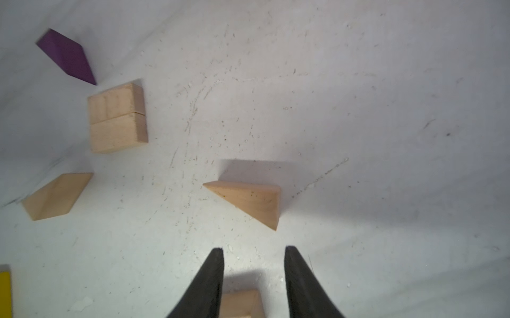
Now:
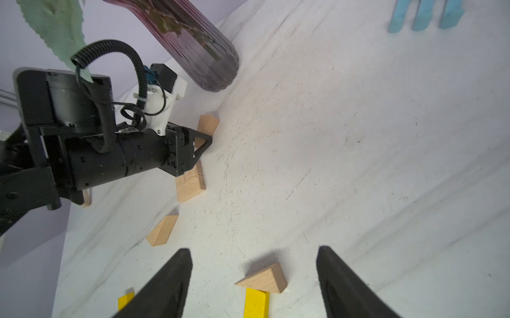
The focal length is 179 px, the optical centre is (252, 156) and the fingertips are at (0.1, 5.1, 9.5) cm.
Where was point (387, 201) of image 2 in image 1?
[464, 244]
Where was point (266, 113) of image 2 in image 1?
[288, 29]
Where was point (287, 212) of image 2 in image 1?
[289, 218]
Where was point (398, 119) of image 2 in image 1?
out of view
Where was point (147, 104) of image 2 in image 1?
out of view
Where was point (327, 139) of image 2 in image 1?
[393, 114]
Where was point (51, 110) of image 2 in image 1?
out of view
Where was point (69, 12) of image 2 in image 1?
out of view
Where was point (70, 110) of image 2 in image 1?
out of view
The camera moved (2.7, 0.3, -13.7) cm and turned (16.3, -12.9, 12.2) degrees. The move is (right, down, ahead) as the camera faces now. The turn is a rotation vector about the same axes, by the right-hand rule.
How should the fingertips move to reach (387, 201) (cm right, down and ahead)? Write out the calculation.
Same point in image 1: (464, 244)
Lens distortion: small
Without the rotation = (464, 244) rotated by (-16.3, 12.9, -12.2) degrees = (716, 293)
Parallax in x = 716 - 387 = 329 px
Pixels from centre = 716 - 252 = 464 px
Depth = (focal length * move right - pixels from centre * move ahead) / parallax = (179 * 2.7 - 464 * (-13.7)) / 329 = (483.3 - (-6356.8)) / 329 = 6840.1 / 329 = 20.8 cm
Right of the camera ~ 15.8 cm
Down from the camera ~ 4.9 cm
From the fingertips = (right, down, depth) - fingertips = (15.8, 4.9, 20.8) - (0.1, 5.1, 9.5) = (15.7, -0.2, 11.3) cm
Between the fingers? no
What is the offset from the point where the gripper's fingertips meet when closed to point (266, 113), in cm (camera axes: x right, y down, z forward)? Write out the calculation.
Same point in image 1: (288, 29)
Lens distortion: small
Without the rotation = (288, 29) rotated by (-16.3, 12.9, -12.2) degrees = (303, 82)
Parallax in x = 303 - 266 = 37 px
Pixels from centre = 303 - 252 = 51 px
Depth = (focal length * move right - pixels from centre * move ahead) / parallax = (179 * 2.7 - 51 * (-13.7)) / 37 = (483.3 - (-698.7)) / 37 = 1182 / 37 = 31.9 cm
Right of the camera ~ 2.6 cm
Down from the camera ~ -7.2 cm
From the fingertips = (right, down, depth) - fingertips = (2.6, -7.2, 31.9) - (0.1, 5.1, 9.5) = (2.5, -12.3, 22.4) cm
Between the fingers? no
